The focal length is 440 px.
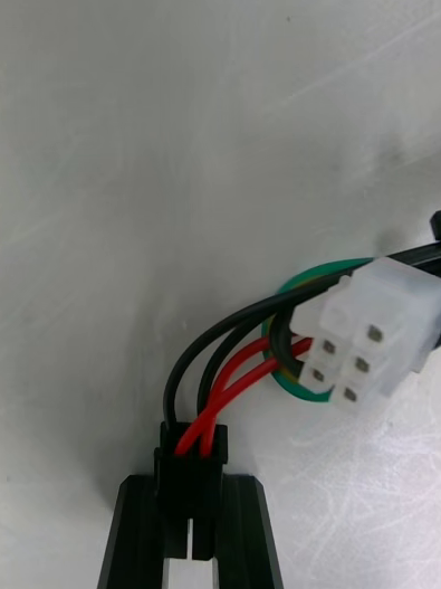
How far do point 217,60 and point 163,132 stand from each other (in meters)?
0.01

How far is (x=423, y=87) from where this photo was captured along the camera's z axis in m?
0.07

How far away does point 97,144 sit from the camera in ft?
0.24

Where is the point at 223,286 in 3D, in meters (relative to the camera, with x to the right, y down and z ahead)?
(0.001, -0.002, 0.084)

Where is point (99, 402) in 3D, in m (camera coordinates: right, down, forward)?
(-0.025, 0.023, 0.092)

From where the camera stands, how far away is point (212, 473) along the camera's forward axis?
0.09 meters

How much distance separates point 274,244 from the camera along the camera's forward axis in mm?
81

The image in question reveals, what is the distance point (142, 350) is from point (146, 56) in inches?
2.10

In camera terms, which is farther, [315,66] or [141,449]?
[141,449]

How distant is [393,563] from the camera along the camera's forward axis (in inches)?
4.45

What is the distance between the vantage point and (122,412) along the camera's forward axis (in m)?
0.09

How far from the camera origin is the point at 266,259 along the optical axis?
0.08 metres

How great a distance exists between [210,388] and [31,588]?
0.08m

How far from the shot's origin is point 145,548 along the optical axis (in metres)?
0.08

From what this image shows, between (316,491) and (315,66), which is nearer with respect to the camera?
(315,66)

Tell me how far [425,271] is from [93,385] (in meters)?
0.07

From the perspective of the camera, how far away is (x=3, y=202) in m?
0.08

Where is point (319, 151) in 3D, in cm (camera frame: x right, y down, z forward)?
(1.7, -2.5, 7.5)

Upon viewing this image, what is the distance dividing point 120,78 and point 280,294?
0.149ft

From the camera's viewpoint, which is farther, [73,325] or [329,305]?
[73,325]

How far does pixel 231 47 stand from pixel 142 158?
0.02m
